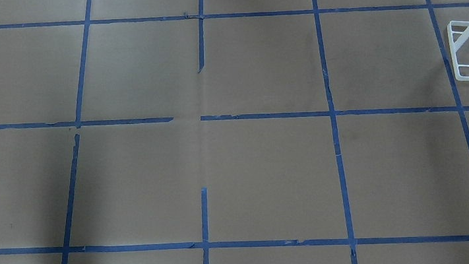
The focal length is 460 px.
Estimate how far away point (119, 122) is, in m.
0.890
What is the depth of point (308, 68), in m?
0.912
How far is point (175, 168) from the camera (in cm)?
84.4
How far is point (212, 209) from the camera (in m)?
0.807
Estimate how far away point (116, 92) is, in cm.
91.7
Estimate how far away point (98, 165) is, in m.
0.861
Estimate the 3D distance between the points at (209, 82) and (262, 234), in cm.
31.1
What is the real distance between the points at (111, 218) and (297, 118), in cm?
38.8
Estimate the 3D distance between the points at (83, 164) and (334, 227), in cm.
46.4
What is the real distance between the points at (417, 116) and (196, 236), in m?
0.469
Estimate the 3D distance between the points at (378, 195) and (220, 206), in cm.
27.6
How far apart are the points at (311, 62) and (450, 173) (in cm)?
32.2
